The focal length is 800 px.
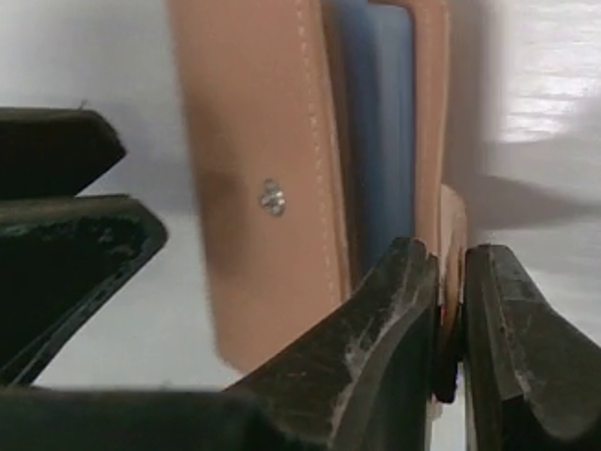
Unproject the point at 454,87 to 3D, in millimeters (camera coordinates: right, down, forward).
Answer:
(36, -32, 180)

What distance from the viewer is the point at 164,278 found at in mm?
276

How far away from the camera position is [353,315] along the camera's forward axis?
10.3cm

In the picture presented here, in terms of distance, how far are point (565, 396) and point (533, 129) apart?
0.11m

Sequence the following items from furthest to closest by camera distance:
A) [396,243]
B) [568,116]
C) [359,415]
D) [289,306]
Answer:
[289,306] > [568,116] > [396,243] > [359,415]

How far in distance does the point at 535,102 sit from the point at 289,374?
0.350ft

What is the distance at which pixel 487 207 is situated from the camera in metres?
0.19

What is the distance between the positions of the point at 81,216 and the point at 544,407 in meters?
0.13

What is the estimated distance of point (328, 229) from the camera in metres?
0.16

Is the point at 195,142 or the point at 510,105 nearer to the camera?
the point at 510,105

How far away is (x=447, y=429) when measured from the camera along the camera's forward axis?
0.724ft

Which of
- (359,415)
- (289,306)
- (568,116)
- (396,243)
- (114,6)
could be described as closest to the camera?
(359,415)

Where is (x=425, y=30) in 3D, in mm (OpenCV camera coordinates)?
(25, -39, 154)

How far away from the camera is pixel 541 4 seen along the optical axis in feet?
0.52

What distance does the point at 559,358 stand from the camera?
0.279ft

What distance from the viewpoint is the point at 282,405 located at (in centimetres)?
7.6

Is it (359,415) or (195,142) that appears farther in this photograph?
(195,142)

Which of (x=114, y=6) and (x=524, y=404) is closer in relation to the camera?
(x=524, y=404)

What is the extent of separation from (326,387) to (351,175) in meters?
0.10

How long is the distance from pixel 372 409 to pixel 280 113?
0.332 feet

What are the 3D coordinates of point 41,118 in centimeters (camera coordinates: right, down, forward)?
(-6.5, -2.8, 22.0)

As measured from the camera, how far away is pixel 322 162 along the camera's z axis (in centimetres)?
15.9

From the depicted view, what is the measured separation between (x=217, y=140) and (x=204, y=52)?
0.02m
